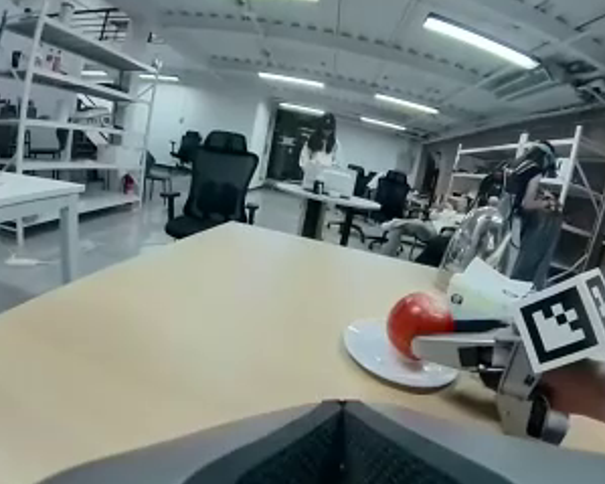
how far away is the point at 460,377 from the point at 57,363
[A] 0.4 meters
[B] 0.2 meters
A
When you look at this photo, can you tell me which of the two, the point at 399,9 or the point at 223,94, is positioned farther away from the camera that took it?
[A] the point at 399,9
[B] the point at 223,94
B
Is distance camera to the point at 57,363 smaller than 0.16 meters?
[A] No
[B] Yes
A
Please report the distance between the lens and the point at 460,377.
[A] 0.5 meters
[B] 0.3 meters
B
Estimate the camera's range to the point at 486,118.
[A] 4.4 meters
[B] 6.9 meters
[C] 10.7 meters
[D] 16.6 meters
A
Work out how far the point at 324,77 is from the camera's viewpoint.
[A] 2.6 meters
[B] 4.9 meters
B
